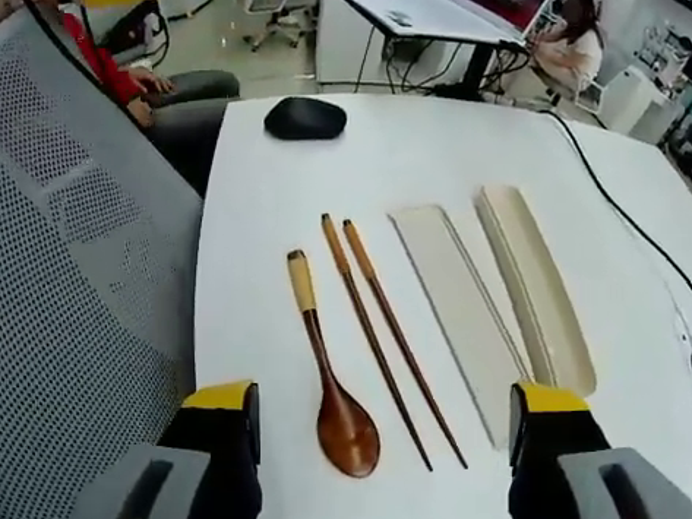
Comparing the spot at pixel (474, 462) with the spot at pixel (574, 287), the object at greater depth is the spot at pixel (574, 287).
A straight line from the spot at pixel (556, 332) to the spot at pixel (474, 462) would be one hundred twenty-eight millimetres long.
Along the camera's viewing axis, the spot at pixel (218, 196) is two hundred eighty-nine millimetres out.
